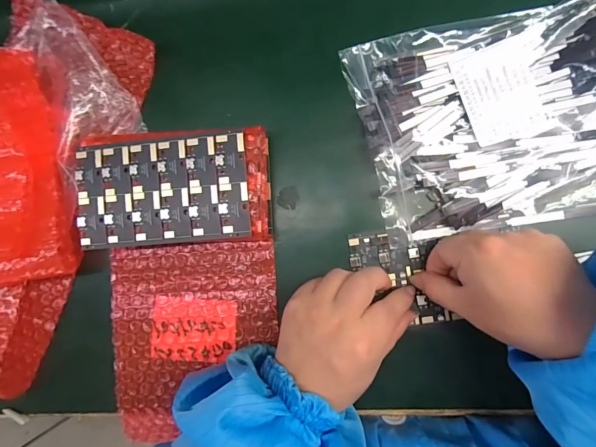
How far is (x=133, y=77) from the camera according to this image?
0.304 m

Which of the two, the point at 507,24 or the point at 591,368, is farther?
the point at 507,24

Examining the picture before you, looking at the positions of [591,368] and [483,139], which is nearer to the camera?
[591,368]

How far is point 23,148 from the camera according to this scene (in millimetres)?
280

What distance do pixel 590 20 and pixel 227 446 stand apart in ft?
1.197

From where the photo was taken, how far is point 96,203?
27.1cm

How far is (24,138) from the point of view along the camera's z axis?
28.1 centimetres

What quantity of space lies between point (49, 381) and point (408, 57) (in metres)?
0.404

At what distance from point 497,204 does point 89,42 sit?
1.179 feet

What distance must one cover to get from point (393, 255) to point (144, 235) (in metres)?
0.192

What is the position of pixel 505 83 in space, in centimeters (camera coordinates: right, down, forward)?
(15.4, -10.3, 25.9)

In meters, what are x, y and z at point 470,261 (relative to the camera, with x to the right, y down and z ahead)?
(0.105, 0.023, 0.212)

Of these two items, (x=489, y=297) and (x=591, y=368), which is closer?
(x=591, y=368)

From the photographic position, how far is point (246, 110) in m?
0.296

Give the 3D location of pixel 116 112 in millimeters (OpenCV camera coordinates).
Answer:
(-154, -94, 301)

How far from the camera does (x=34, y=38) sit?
0.996 ft

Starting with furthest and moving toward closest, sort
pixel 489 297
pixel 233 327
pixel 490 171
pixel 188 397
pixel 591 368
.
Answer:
pixel 233 327 > pixel 490 171 > pixel 188 397 > pixel 489 297 > pixel 591 368

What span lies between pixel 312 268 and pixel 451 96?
0.168 metres

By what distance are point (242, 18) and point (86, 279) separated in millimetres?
258

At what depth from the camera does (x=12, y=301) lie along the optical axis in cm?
30.1

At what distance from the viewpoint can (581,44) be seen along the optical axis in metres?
0.248

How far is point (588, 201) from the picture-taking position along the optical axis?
0.249 metres

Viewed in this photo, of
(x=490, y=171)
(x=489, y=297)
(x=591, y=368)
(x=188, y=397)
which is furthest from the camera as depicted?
(x=490, y=171)
